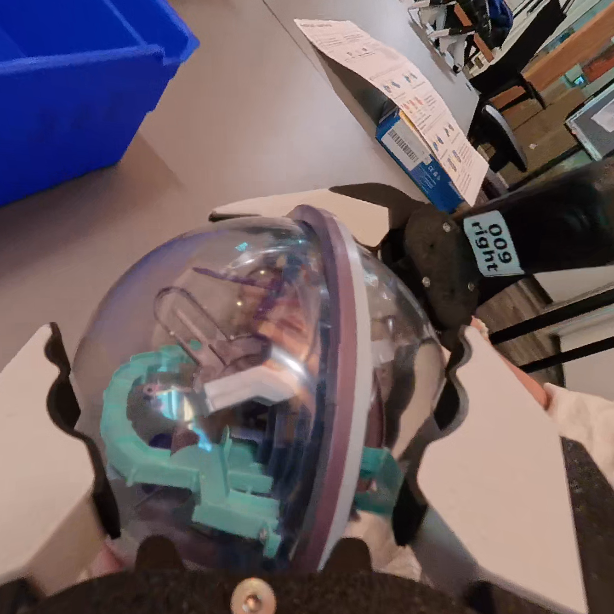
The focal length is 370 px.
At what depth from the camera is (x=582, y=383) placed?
324.3 cm

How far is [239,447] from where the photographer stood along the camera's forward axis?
0.098 meters

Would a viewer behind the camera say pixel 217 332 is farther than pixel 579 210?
No

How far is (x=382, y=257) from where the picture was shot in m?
0.234

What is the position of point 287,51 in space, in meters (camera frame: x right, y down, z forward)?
(-0.037, -0.362, 0.584)

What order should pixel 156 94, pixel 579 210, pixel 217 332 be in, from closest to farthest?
pixel 217 332, pixel 579 210, pixel 156 94

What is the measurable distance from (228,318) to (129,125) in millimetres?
202

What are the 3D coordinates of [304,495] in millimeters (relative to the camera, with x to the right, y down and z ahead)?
(-1, 48, 89)

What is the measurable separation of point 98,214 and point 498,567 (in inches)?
10.92

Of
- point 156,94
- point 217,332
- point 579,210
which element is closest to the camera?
point 217,332

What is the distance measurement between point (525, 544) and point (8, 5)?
1.266 ft

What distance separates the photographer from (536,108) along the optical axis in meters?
4.766

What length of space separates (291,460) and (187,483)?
0.029 m

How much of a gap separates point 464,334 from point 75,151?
23.4cm

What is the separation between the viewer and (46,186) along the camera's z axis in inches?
8.75

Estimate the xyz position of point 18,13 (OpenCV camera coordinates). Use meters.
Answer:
(-0.196, -0.195, 0.248)

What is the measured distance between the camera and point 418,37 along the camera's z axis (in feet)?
4.354

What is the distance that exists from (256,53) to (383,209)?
0.412 m

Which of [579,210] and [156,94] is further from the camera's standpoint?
[156,94]

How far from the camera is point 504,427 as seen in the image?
0.087 metres

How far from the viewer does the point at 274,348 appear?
0.104 metres

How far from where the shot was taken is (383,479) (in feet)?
0.349
